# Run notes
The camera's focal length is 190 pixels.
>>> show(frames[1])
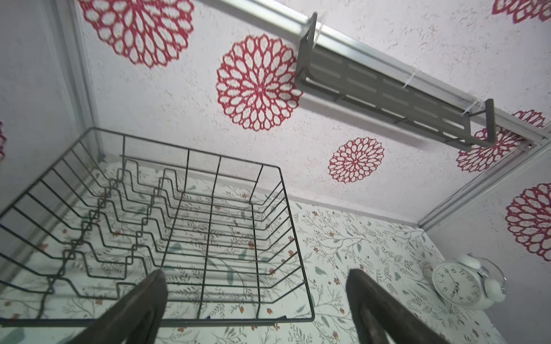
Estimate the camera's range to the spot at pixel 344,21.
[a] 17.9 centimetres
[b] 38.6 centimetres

[b] 38.6 centimetres

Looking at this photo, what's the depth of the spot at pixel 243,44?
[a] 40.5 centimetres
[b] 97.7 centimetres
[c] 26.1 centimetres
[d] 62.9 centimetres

[a] 40.5 centimetres

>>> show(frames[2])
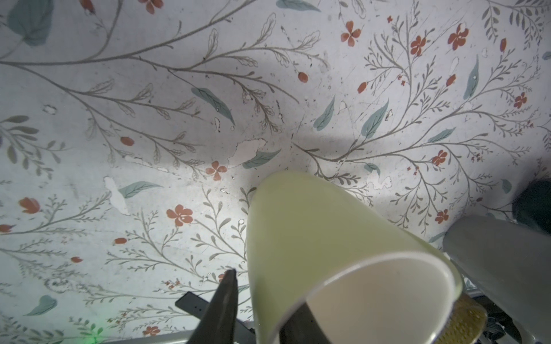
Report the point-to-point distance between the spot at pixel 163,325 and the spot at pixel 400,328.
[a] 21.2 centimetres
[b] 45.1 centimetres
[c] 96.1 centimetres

[a] 21.2 centimetres

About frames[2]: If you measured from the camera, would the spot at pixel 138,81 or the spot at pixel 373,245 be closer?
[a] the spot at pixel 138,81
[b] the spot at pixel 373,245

[b] the spot at pixel 373,245

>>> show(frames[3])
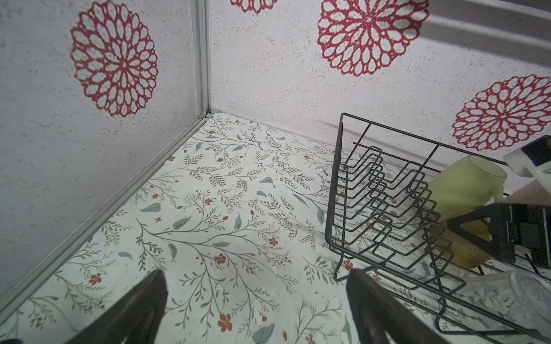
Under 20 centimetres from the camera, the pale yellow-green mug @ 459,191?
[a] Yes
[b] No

[b] No

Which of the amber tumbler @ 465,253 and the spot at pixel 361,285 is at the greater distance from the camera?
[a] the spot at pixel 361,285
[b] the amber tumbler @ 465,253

[b] the amber tumbler @ 465,253

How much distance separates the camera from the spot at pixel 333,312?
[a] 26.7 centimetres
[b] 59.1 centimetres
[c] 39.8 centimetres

[a] 26.7 centimetres

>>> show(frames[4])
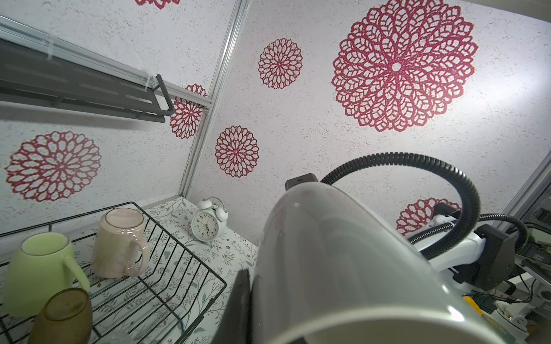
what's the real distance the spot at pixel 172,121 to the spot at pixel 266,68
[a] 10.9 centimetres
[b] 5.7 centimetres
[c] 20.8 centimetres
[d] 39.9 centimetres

[d] 39.9 centimetres

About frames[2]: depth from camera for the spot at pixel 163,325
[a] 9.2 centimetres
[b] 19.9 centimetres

[b] 19.9 centimetres

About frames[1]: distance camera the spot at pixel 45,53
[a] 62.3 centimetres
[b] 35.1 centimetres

[b] 35.1 centimetres

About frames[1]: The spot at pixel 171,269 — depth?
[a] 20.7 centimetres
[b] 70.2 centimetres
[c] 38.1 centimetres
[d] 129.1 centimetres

[c] 38.1 centimetres

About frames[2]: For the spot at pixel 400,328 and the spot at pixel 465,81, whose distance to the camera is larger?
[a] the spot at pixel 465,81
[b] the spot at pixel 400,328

[a] the spot at pixel 465,81

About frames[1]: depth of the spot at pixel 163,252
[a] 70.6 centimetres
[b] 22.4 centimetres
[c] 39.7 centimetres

[c] 39.7 centimetres

